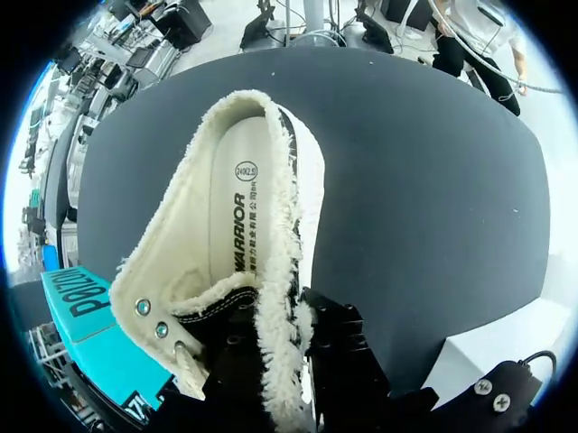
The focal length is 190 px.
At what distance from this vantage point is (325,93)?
0.171 m

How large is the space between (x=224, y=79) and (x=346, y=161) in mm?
192

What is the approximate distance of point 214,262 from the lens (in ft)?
0.393

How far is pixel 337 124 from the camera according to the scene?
16.9 centimetres

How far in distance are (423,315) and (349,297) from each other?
0.096 m

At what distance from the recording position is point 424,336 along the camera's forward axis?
15.8cm

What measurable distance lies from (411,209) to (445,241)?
57mm

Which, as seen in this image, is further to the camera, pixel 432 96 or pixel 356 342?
pixel 432 96

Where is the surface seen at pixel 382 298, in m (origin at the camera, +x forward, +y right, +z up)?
(0.166, 0.087, -0.076)

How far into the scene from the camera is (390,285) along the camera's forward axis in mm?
165

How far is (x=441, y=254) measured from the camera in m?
0.157

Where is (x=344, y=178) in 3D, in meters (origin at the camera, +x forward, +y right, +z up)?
(0.169, 0.046, 0.041)

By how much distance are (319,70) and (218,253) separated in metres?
0.221

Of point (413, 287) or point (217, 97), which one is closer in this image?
point (413, 287)

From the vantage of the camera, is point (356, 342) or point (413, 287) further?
point (413, 287)

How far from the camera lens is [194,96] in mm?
192

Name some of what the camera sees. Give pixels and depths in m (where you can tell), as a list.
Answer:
- shoe (226, 225): 0.117 m
- shoebox (87, 306)

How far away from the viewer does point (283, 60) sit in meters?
0.177
